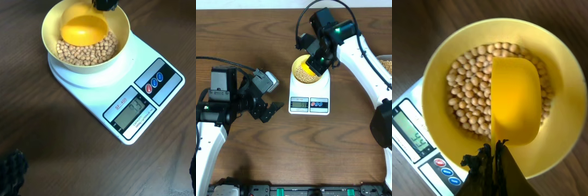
(1) Determine the lateral and vertical displacement of the end effector required to align it with the bowl at (89, 54) in the tool frame.
Solution: Roughly 3.1 cm left and 1.5 cm up.
(2) In the approach direction, what's the distance between the fingertips and the bowl at (89, 54)?
Solution: I'd say 19.2 cm.
